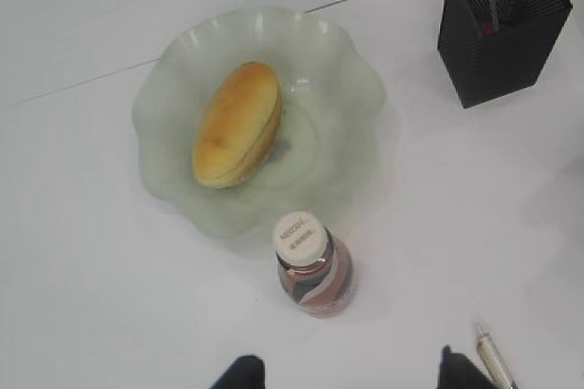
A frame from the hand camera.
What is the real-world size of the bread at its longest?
around 116 mm
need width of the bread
Roughly 62 mm.
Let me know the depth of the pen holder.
About 452 mm from the camera.
